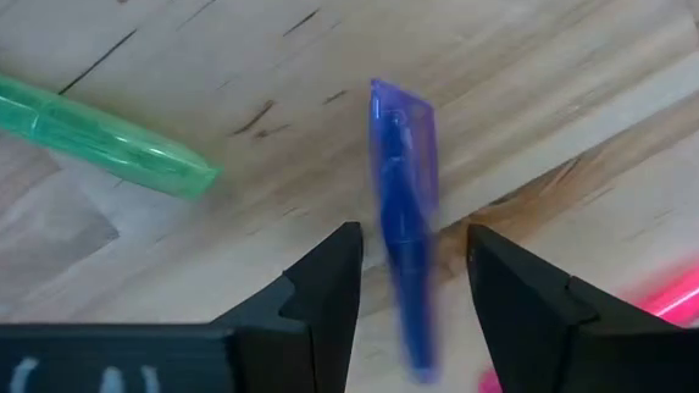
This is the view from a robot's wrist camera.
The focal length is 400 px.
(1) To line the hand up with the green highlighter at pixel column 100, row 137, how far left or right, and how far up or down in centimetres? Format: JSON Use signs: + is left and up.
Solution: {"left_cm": 7.4, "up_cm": 3.3}
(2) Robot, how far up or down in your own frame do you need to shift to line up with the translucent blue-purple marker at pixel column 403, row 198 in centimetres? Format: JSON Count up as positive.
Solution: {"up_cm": 2.0}
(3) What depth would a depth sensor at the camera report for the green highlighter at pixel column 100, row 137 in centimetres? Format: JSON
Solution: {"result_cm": 8.9}
